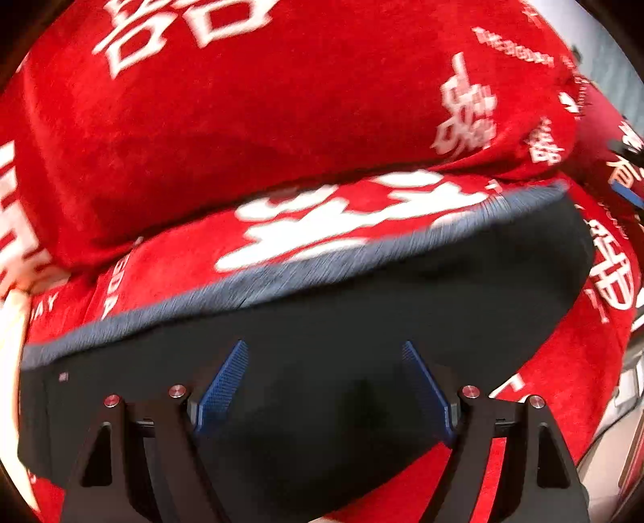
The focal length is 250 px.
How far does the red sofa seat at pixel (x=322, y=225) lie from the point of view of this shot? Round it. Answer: 28 centimetres
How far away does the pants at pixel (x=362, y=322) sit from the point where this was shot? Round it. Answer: 18 centimetres
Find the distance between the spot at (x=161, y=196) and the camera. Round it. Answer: 24 centimetres
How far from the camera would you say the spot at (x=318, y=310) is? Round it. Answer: 19 centimetres
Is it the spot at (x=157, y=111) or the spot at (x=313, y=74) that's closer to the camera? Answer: the spot at (x=157, y=111)
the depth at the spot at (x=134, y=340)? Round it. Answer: 16 centimetres
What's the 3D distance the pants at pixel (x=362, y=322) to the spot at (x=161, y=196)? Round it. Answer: 27 centimetres
